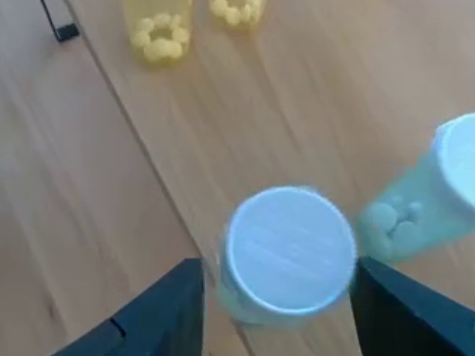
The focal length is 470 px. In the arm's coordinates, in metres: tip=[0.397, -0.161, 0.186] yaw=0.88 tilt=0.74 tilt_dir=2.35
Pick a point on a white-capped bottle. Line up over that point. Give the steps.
White-capped bottle: pixel (286, 257)
Going straight down, the gripper lands at: (285, 274)
Gap right in the image ≈ -0.003 m
Gap up in the image ≈ -0.001 m
Image right, in the arm's axes = (cos(yaw), sin(yaw)) = (cos(0.88), sin(0.88)) = (0.637, 0.771)
Image up, in the arm's axes = (-sin(yaw), cos(yaw)) = (-0.771, 0.637)
Move = gap right × image right + gap up × image up = -0.003 × (0.637, 0.771) + (-0.001) × (-0.771, 0.637) = (-0.001, -0.003) m
New position = tip + move = (0.397, -0.161) + (-0.001, -0.003) = (0.396, -0.164) m
Distance to move = √((-0.001)² + (-0.003)²) = 0.003 m
Lined up before moving (within 0.02 m)? 0.003 < 0.02, so yes
